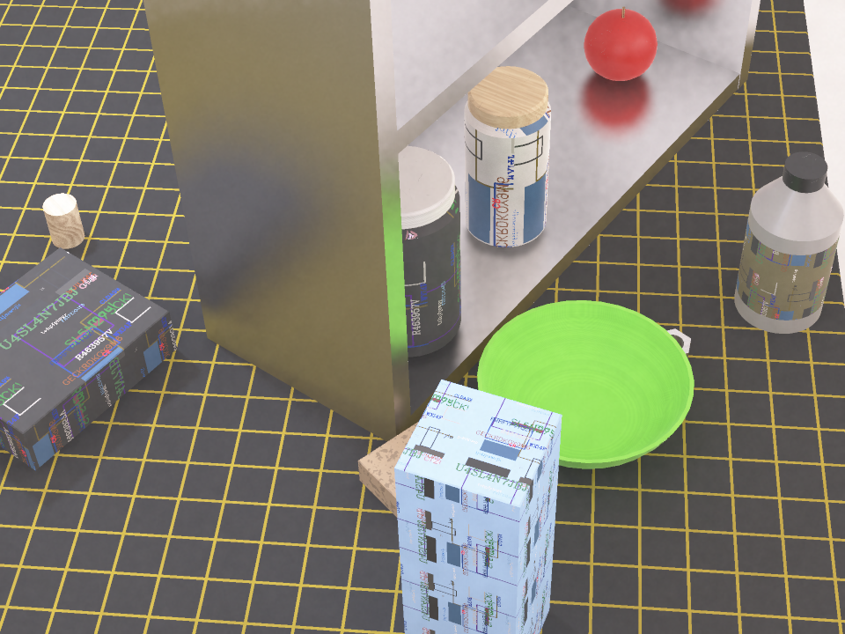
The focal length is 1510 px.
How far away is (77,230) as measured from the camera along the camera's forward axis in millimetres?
1237

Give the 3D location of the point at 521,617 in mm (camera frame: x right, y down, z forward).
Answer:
(59, 179, 900)

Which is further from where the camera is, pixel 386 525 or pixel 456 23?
pixel 386 525

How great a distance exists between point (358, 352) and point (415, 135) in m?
0.189

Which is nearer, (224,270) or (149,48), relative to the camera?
(224,270)

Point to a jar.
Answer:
[507, 157]

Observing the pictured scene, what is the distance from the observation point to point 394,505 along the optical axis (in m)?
1.039

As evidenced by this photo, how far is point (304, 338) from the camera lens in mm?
1077

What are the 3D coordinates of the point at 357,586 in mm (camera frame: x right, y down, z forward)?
(-43, 180, 1010)

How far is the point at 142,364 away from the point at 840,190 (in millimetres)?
1816

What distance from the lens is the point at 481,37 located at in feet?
3.145

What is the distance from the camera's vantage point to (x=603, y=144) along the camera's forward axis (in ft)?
4.227

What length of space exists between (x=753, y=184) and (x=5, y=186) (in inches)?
25.06

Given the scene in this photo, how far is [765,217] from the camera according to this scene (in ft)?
3.598

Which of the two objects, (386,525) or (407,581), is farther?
(386,525)

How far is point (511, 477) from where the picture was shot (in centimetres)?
81.8

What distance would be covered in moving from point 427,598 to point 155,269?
437 millimetres

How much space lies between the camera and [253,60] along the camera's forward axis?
2.989 ft
